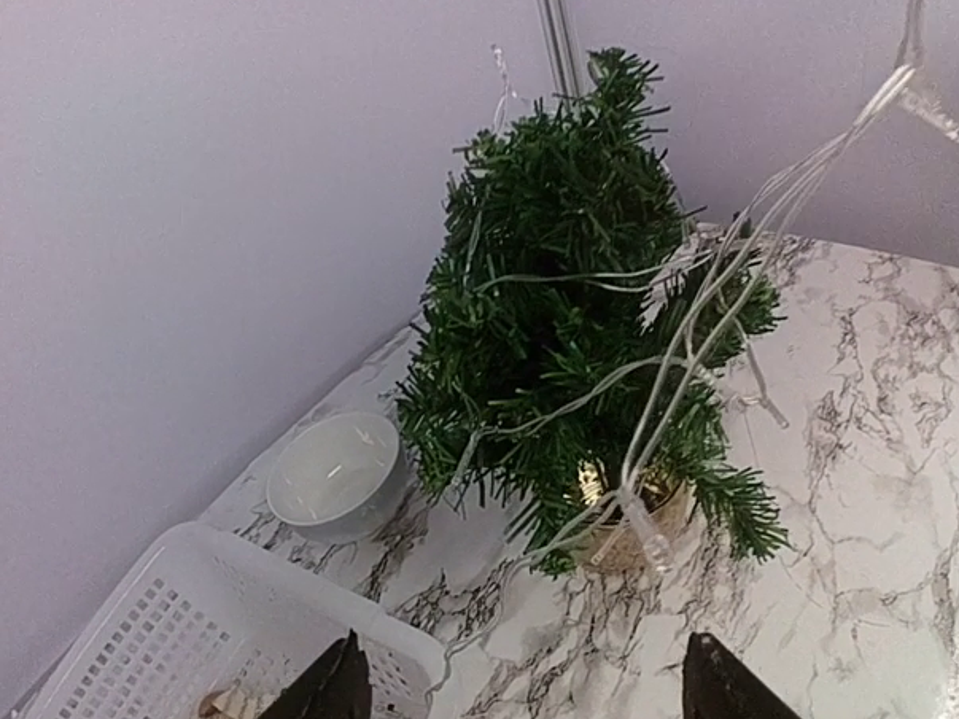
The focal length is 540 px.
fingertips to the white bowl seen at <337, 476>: 38.1 centimetres
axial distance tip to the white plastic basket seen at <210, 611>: 17.0 centimetres
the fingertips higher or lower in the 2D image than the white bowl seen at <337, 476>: lower
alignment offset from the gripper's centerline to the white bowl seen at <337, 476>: left 15.7 centimetres, then down 16.5 centimetres
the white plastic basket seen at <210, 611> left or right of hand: left
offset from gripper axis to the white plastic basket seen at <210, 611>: left 23.2 centimetres, then down 20.4 centimetres
